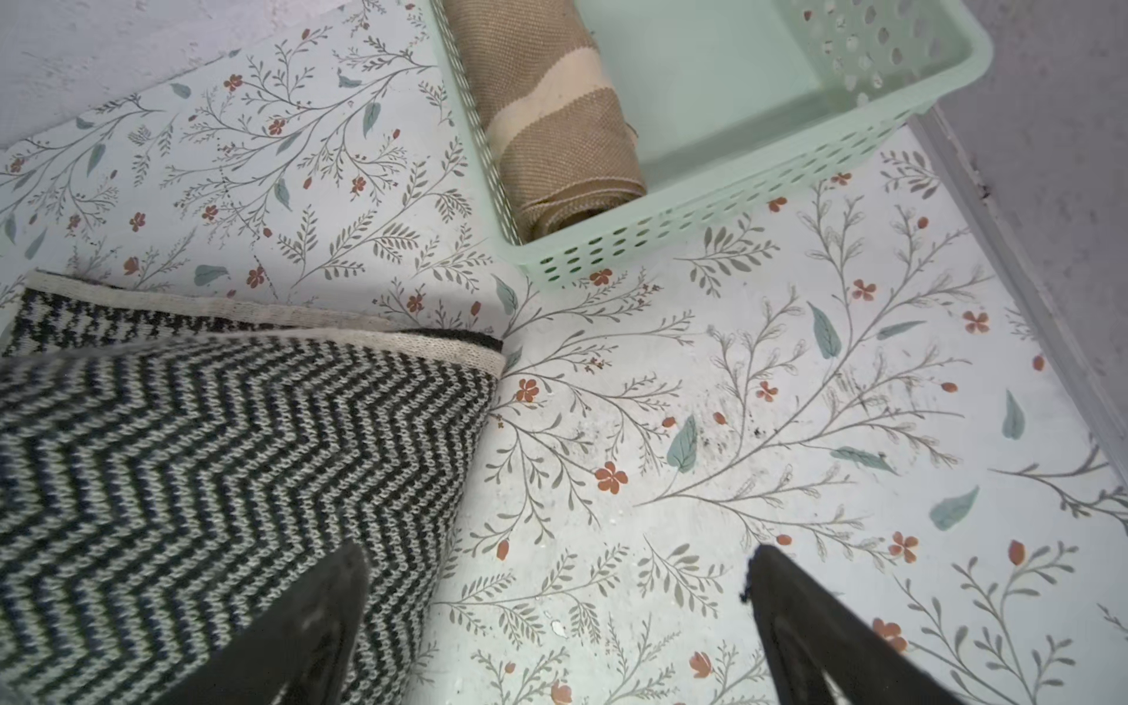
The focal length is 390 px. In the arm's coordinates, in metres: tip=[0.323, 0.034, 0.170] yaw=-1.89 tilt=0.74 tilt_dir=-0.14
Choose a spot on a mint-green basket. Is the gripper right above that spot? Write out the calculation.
Mint-green basket: at (697, 221)
Spot straight below the gripper: (602, 505)
Gap right in the image ≈ 0.065 m
Gap up in the image ≈ 0.164 m
Image right, in the arm's axes = (cos(yaw), sin(yaw)) = (cos(-1.89), sin(-1.89)) = (-0.314, -0.949)
Image up, in the arm's axes = (-sin(yaw), cos(yaw)) = (0.949, -0.314)
Move = gap right · image right + gap up · image up = 0.065 · (-0.314, -0.949) + 0.164 · (0.949, -0.314) = (0.135, -0.113) m
Goal = tip + move = (0.323, 0.034) + (0.135, -0.113) = (0.458, -0.079) m
Distance to move = √(0.135² + (-0.113)²) = 0.176 m
Lined up (within 0.02 m)? 0.176 ≥ 0.02, so no
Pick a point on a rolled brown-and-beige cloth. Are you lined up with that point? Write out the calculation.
Rolled brown-and-beige cloth: at (549, 123)
Spot straight below the gripper: (602, 505)
Gap right in the image ≈ -0.022 m
Gap up in the image ≈ 0.200 m
Image right, in the arm's axes = (cos(yaw), sin(yaw)) = (cos(-1.89), sin(-1.89)) = (-0.314, -0.949)
Image up, in the arm's axes = (-sin(yaw), cos(yaw)) = (0.949, -0.314)
Move = gap right · image right + gap up · image up = -0.022 · (-0.314, -0.949) + 0.200 · (0.949, -0.314) = (0.197, -0.042) m
Goal = tip + move = (0.323, 0.034) + (0.197, -0.042) = (0.520, -0.008) m
Distance to move = √(0.197² + (-0.042)²) = 0.201 m
Lined up (within 0.02 m)? 0.201 ≥ 0.02, so no
